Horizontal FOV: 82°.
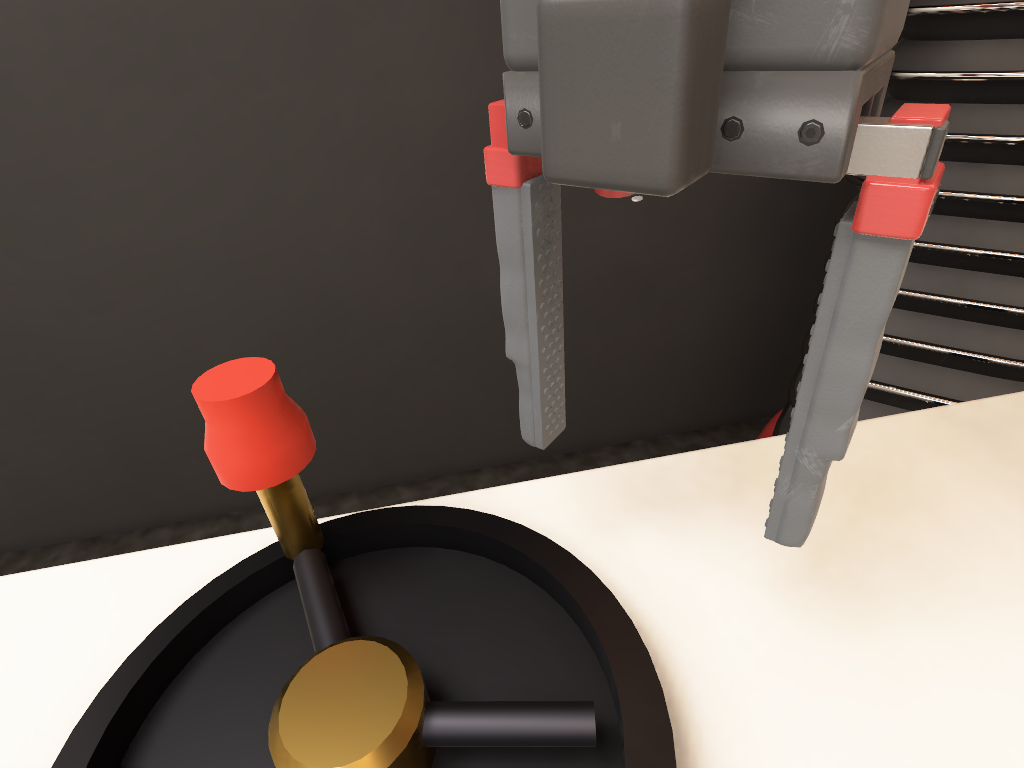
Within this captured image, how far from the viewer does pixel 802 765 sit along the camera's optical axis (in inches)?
7.02

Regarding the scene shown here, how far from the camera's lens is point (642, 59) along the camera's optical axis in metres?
0.10

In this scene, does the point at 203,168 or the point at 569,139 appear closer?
the point at 569,139

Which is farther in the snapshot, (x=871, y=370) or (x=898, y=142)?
(x=871, y=370)

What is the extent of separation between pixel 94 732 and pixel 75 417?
1.23 metres

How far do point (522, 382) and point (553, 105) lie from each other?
10.9 centimetres

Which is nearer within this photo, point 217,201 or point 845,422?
point 845,422

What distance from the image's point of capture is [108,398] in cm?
115.5

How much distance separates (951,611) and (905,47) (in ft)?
2.35

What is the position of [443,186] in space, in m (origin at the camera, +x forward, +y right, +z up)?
(1.040, -0.121, 0.349)

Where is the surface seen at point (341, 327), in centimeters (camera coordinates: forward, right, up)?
(115.3, -33.4, 11.1)

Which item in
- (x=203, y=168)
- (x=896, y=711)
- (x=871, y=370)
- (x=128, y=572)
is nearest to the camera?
(x=871, y=370)

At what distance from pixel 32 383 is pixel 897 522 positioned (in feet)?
4.52

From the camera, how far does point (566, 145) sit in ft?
0.40

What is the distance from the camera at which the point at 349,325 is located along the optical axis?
3.785 ft

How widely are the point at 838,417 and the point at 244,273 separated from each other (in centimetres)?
109.8

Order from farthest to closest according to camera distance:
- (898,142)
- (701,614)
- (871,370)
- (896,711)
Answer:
1. (701,614)
2. (896,711)
3. (871,370)
4. (898,142)

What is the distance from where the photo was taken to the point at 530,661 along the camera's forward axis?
20.0 cm

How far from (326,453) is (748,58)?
130.0 centimetres

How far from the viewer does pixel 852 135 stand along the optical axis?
11.3 cm

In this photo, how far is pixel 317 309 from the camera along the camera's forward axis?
112.5 cm

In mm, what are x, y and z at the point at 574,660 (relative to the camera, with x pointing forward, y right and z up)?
(199, 21, -93)

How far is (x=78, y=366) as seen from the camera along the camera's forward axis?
1.11m
